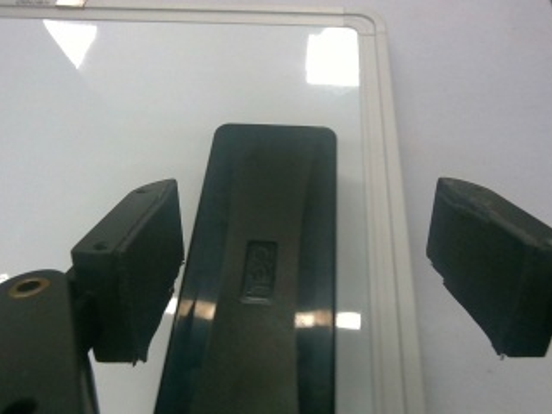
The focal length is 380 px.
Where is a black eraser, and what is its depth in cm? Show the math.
Location: (263, 259)
Edge pixels: (185, 268), (335, 270)
Apparent size = √((335 − 185)² + (270 − 268)²) = 150 px
Actual size ≈ 4.7 cm
Depth = focal length × actual size ÷ apparent size = 380 × 4.7 ÷ 150 = 11.9 cm
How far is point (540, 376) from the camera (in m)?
0.13
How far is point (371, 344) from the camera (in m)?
0.14
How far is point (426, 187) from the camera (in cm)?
17.6
